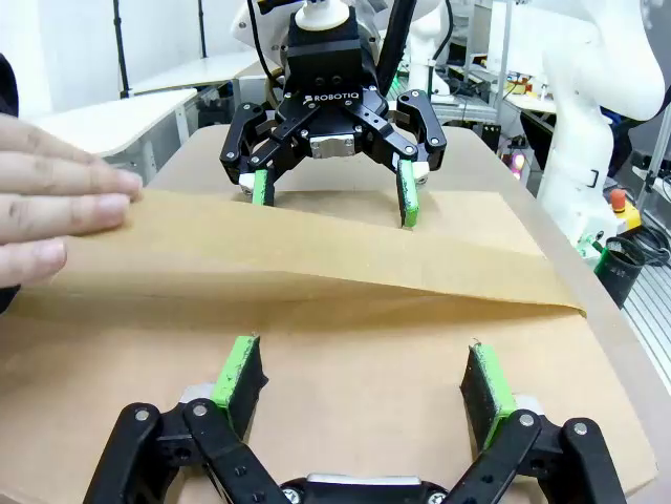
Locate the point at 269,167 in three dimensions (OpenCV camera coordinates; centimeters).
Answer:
(-4.3, -6.0, 24.5)

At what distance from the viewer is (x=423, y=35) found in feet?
4.494

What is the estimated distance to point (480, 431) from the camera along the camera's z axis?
0.111 metres

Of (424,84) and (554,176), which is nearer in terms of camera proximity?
(554,176)

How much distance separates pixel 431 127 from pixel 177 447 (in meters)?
0.243

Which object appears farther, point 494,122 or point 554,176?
point 494,122

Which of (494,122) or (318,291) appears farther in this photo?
(494,122)

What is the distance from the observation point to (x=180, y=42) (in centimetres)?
216.9

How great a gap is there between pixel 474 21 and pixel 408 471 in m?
2.531

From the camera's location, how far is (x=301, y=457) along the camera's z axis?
129mm

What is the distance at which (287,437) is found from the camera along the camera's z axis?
13.5 centimetres

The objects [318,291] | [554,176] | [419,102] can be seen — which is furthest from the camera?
[554,176]

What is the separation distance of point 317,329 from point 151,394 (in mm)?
83

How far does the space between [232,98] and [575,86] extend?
2239 millimetres

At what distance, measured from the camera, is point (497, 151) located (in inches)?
63.94

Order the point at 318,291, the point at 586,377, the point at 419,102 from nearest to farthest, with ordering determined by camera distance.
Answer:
the point at 586,377 < the point at 318,291 < the point at 419,102

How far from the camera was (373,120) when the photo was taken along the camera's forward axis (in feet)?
0.809

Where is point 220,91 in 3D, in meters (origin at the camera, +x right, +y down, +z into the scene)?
(-0.757, -1.094, 2.275)

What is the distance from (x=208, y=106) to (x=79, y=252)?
2.399 metres

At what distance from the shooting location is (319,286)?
20.5 cm

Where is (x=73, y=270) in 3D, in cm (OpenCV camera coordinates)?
(-17.5, 0.8, 21.3)

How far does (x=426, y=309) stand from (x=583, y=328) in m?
0.090

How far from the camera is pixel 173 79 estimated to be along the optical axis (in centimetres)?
148.5
